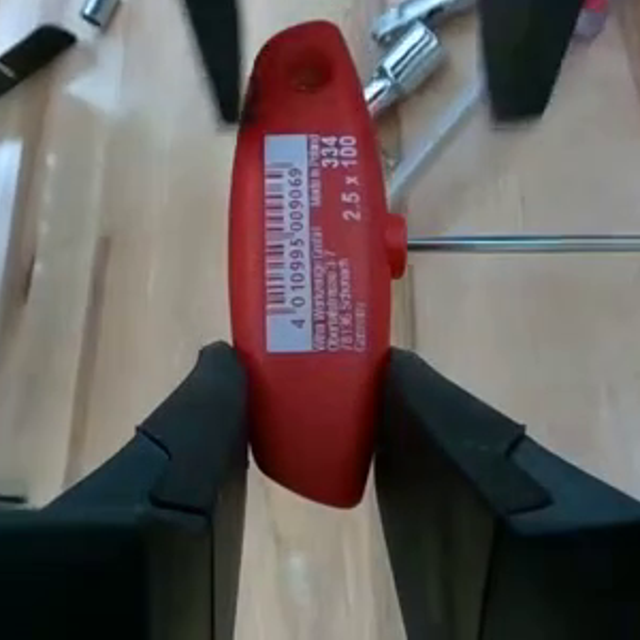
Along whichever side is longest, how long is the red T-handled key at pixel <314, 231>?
7.7 cm
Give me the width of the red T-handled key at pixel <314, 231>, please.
2.7 cm
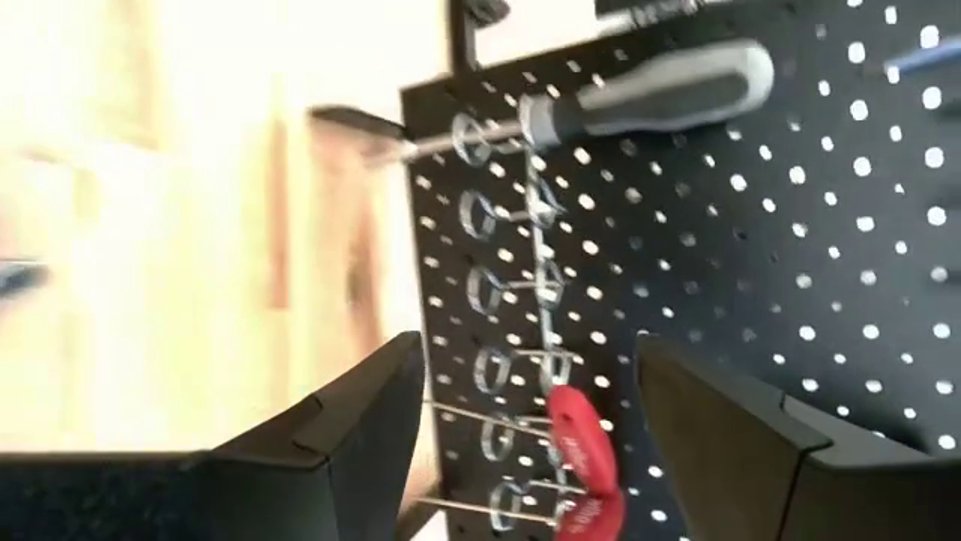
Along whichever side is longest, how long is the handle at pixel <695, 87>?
10.8 cm
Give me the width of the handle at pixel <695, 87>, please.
3.0 cm
